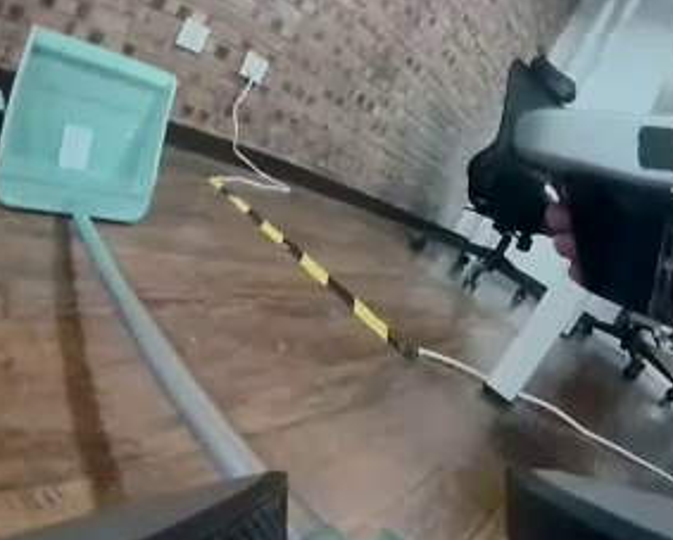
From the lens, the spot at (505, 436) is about 0.4 m away.
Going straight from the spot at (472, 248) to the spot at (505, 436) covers 1.3 m.
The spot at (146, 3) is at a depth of 0.9 m.
